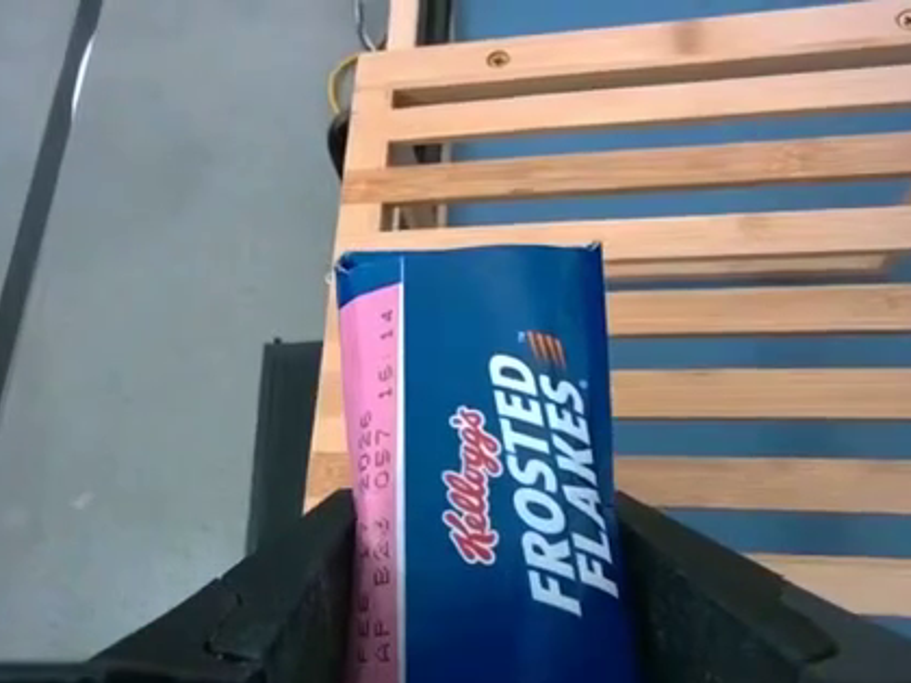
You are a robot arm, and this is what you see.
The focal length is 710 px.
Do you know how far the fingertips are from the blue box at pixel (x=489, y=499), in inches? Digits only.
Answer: 1.0
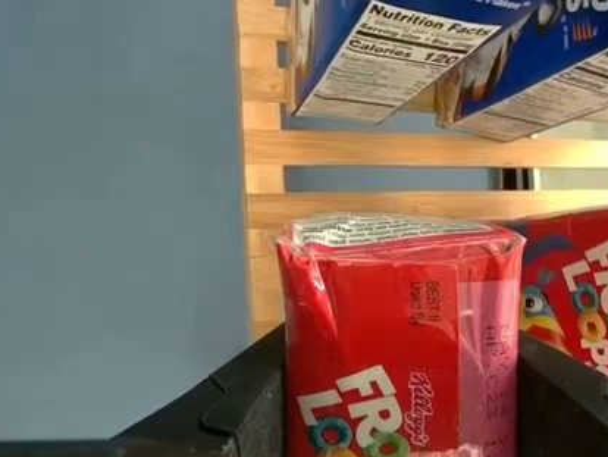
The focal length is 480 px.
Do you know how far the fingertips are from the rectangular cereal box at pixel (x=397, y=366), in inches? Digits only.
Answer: 1.1
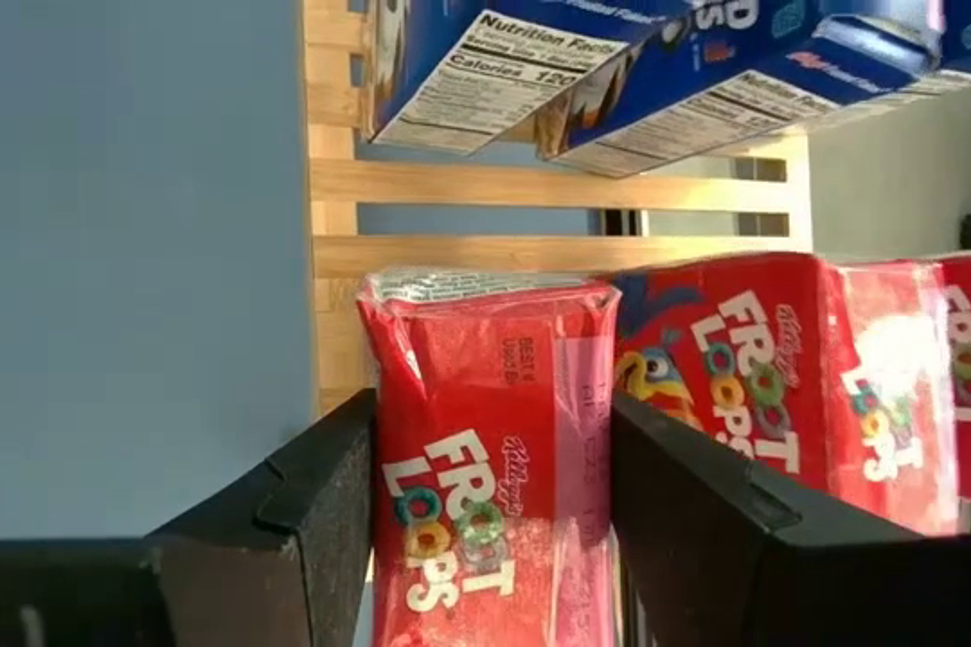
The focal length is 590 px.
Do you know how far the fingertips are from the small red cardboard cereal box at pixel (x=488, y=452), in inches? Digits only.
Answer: 0.9
